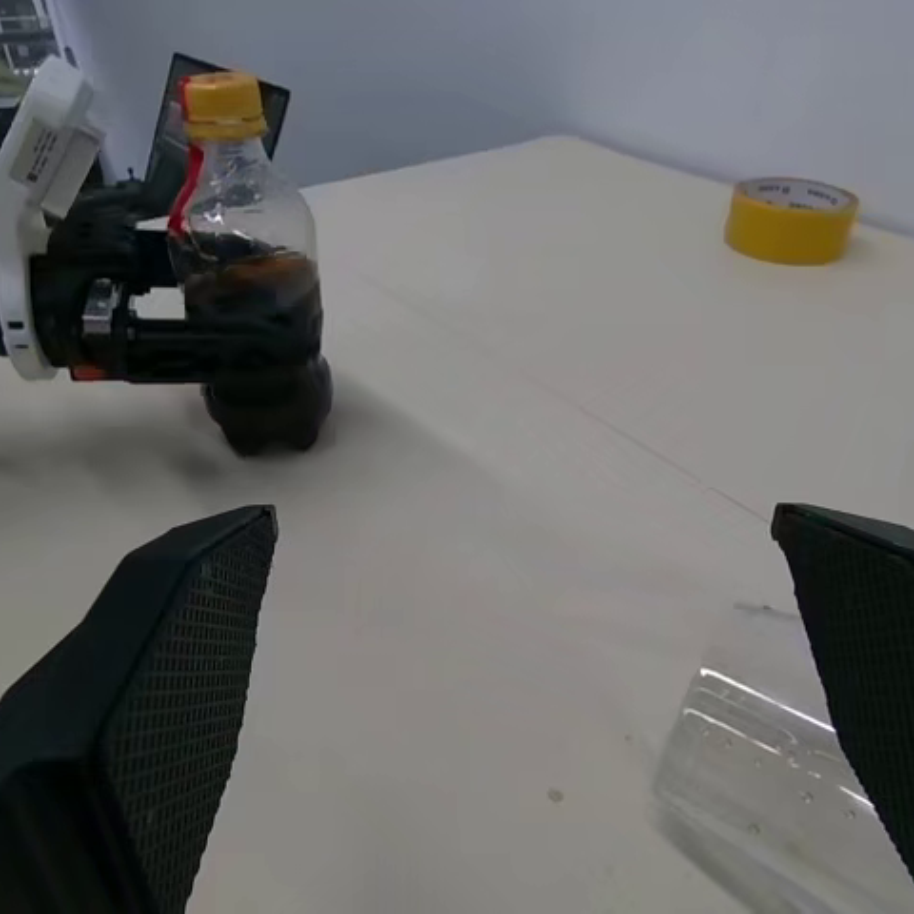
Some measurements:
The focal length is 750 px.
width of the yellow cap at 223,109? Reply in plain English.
The width of the yellow cap at 223,109 is 3.0 centimetres.

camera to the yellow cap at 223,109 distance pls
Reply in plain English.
From the lens, the yellow cap at 223,109 is about 28.5 centimetres away.

